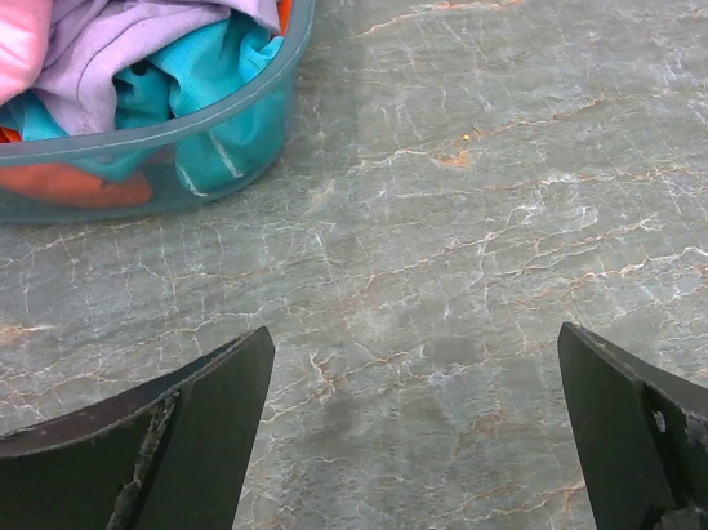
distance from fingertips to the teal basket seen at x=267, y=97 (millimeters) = 130
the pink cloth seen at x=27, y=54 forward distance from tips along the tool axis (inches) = 4.6
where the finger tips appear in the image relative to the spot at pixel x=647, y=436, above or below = above
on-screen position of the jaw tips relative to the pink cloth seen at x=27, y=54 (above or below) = below
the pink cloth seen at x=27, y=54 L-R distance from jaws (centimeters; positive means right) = -15.6
